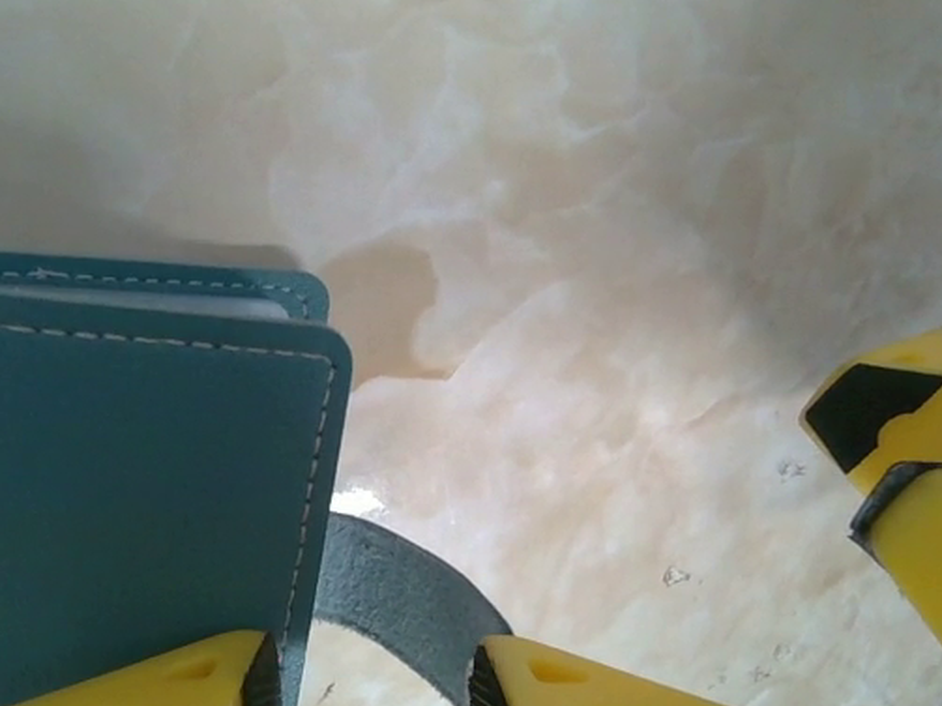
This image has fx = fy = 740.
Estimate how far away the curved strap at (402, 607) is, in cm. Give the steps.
True size ≈ 1.8 cm
Opposite edges: (379, 644), (436, 557)
Apparent size = sqrt((436 - 379)^2 + (644 - 557)^2) = 104 px
Depth = focal length * true size / apparent size = 740 * 1.8 / 104 = 12.8 cm
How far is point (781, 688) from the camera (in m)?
0.254
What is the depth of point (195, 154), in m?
0.105
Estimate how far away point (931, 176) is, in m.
0.213
